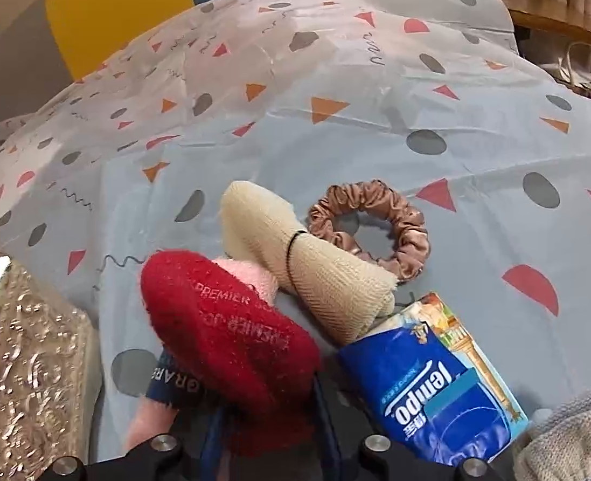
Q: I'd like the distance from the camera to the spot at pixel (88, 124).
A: ~457 millimeters
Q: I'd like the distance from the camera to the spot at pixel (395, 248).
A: ~181 millimeters
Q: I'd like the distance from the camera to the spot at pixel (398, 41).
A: ~298 millimeters
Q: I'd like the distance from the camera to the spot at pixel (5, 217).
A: ~340 millimeters
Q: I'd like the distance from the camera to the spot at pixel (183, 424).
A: ~79 millimeters
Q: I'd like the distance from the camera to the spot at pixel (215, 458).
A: ~71 millimeters
